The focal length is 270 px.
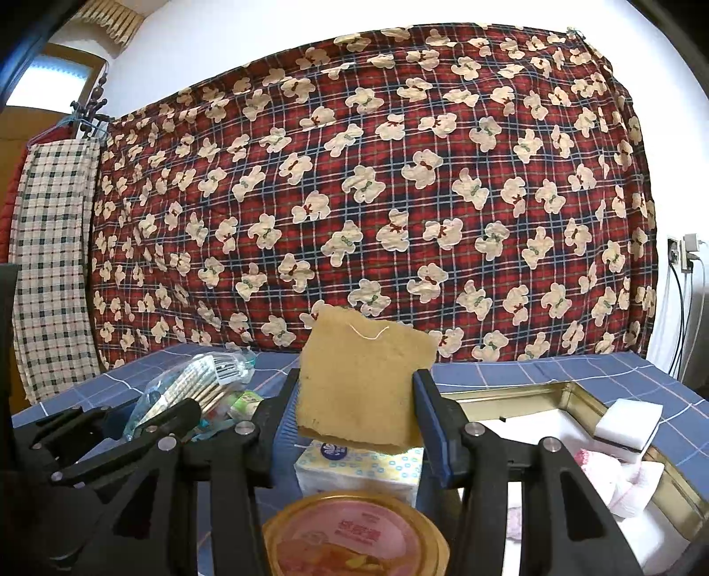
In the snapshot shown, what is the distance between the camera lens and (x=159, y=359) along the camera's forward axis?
0.489 metres

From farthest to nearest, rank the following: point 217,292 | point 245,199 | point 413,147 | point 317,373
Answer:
1. point 217,292
2. point 245,199
3. point 413,147
4. point 317,373

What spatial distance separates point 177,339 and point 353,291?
540 millimetres

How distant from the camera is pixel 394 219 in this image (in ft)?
1.517

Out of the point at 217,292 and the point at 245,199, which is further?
the point at 217,292

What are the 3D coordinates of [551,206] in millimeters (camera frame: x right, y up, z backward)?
(388, 198, -418)

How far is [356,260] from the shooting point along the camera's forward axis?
0.488 meters

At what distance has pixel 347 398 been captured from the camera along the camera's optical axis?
108mm

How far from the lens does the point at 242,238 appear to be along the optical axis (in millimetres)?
507

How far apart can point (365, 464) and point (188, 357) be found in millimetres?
510

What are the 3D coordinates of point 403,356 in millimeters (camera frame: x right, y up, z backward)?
(20, -23, -120)

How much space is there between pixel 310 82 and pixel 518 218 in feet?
1.671

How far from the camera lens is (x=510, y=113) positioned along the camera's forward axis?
0.379 metres

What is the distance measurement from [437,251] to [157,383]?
0.453 m

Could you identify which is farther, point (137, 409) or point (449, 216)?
point (449, 216)

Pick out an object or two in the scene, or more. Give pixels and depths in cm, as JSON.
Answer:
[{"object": "tan sponge", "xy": [361, 380], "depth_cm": 11.2}, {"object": "gold tin", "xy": [571, 394], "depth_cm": 25.0}, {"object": "round tin lid", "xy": [349, 535], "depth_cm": 10.9}, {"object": "tissue pack", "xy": [359, 474], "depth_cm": 16.3}, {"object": "bag", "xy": [194, 390], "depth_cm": 14.2}]

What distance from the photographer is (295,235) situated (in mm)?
489

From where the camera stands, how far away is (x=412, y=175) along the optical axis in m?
0.438
